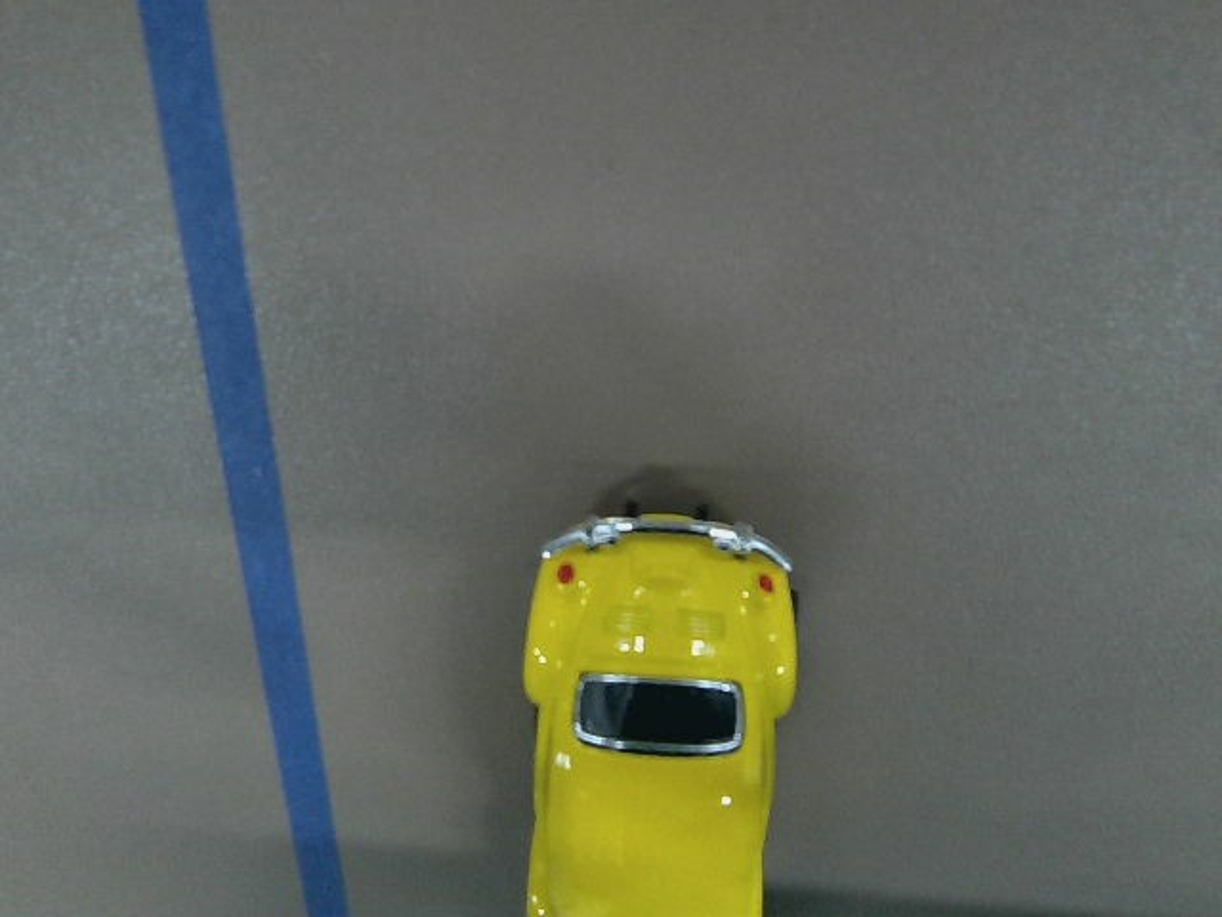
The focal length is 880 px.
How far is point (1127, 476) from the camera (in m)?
0.149
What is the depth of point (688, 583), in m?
0.139
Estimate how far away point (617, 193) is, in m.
0.134
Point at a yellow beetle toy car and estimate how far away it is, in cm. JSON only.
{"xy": [659, 663], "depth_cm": 13.5}
